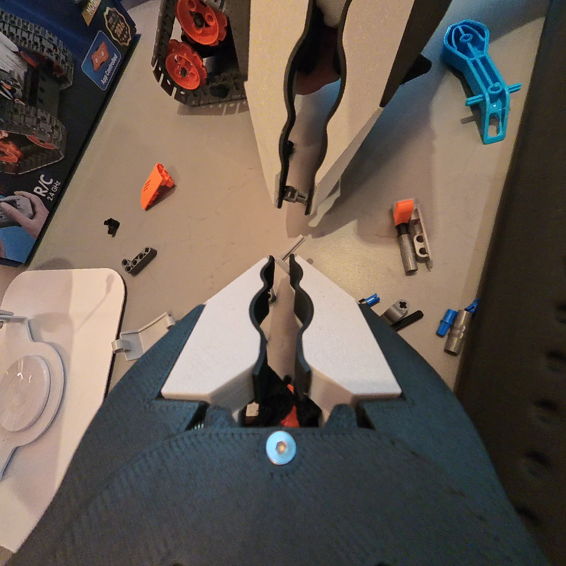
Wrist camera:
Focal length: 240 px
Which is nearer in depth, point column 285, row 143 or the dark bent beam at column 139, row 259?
The closer one is point column 285, row 143.
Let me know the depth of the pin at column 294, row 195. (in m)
Somewhere near 0.15m.
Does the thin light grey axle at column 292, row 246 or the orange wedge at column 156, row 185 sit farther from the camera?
The orange wedge is further.
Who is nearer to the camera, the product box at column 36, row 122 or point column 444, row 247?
Point column 444, row 247.
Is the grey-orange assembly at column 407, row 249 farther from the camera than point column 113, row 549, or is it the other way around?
The farther one is the grey-orange assembly at column 407, row 249.
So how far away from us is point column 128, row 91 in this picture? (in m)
Maybe 0.28m.
